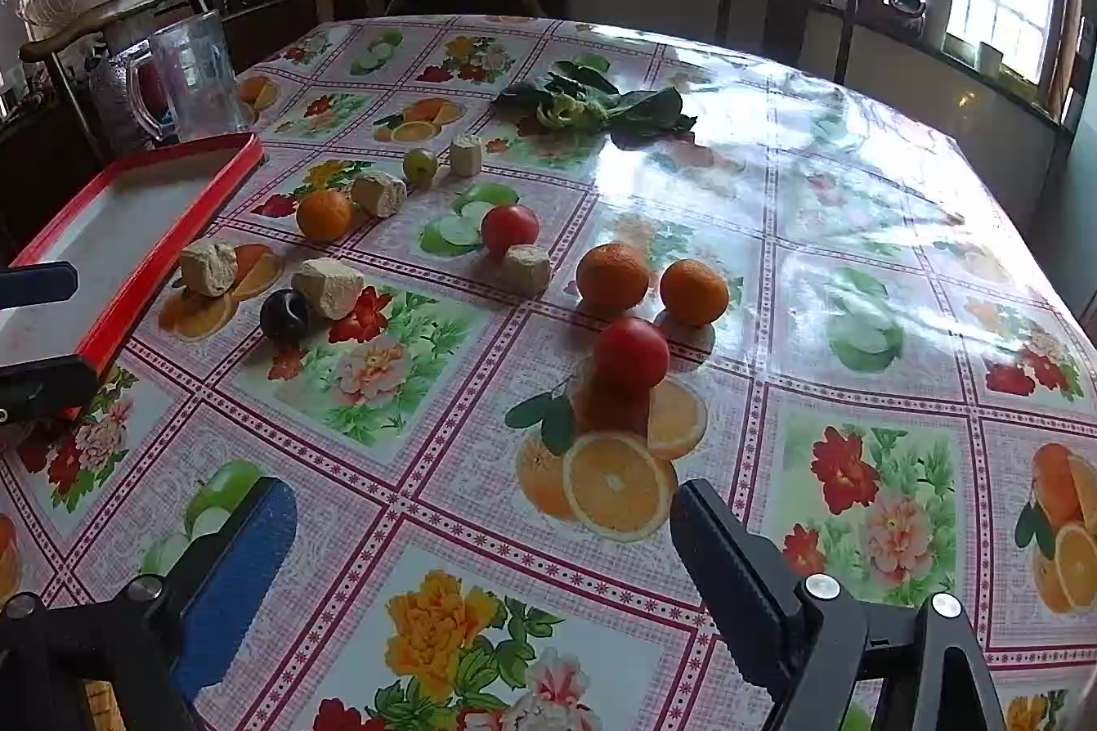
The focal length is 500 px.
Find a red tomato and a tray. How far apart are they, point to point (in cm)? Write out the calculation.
Red tomato: at (512, 224), depth ~ 26.7 cm
Tray: at (126, 228), depth ~ 35.7 cm
Difference across the image ~ 33.3 cm
Depth difference = 35.7 - 26.7 = 9.0 cm
Total distance = sqrt(difference across the image**2 + depth difference**2) = sqrt(33.3**2 + 9.0**2) = 34.5 cm
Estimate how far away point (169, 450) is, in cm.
20.5
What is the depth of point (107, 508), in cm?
18.3
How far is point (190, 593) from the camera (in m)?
0.07
